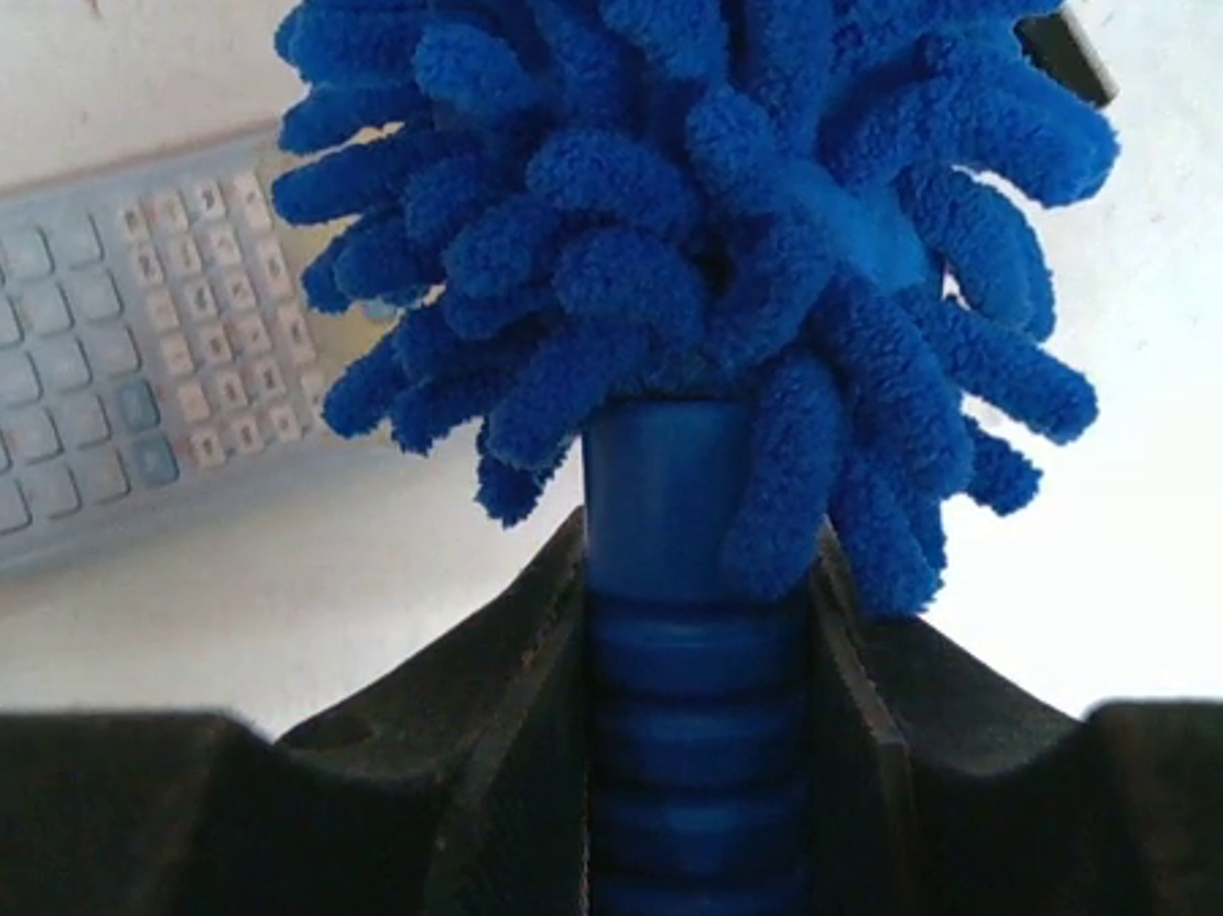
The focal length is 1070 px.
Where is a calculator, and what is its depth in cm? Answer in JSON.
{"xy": [115, 357], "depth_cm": 23.6}
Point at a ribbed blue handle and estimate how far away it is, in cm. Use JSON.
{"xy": [699, 873], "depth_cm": 10.2}
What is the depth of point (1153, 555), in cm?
31.2
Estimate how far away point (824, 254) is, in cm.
9.4
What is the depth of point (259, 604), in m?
0.258
